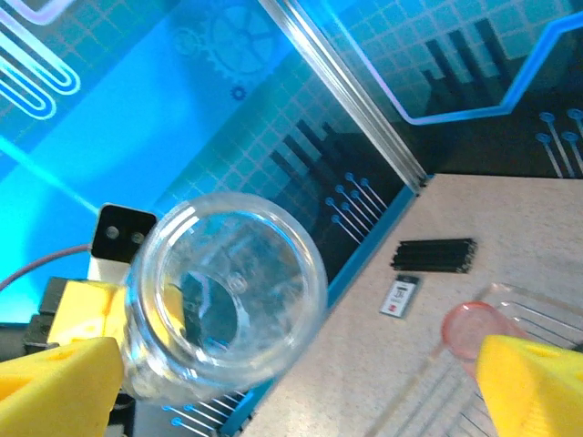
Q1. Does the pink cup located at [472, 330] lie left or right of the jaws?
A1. The pink cup located at [472, 330]? right.

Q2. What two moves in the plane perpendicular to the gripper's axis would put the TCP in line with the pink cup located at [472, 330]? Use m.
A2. Move 0.169 metres right and 0.170 metres down.

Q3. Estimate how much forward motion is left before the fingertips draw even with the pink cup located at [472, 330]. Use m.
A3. Still 0.190 metres.

